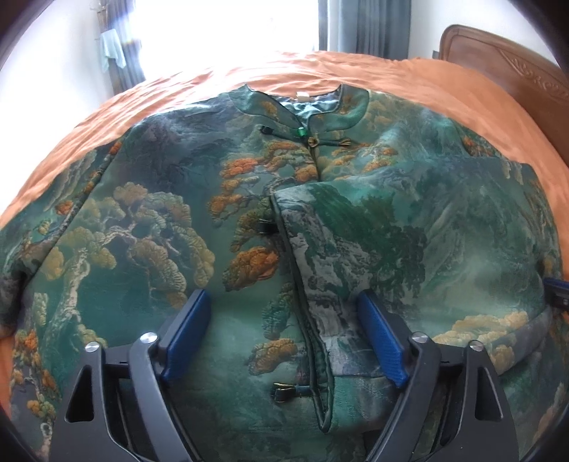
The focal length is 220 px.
Operator: For this image, determine the depth of the point at [456, 176]. Give it in inches. Round it.
Robot: I'd say 5 inches.
Operator: For this image, determine the depth of the orange bedspread at [408, 78]. Give it in inches. Round it.
Robot: I'd say 24 inches.
Operator: For this image, determine the depth of the large green jacket at [149, 227]. Give it in inches. Round it.
Robot: I'd say 5 inches.
Operator: For this image, determine the depth of the point at [131, 293]. Give it in inches. Round it.
Robot: I'd say 4 inches.
Operator: For this image, determine the depth of the point at [203, 277]. Give it in inches. Round it.
Robot: I'd say 4 inches.
Operator: For this image, determine the depth of the point at [318, 408]. Give it in inches. Round it.
Robot: I'd say 3 inches.
Operator: Can you tell how far the point at [360, 280] is from the camera in inches? Round it.
Robot: I'd estimate 4 inches.
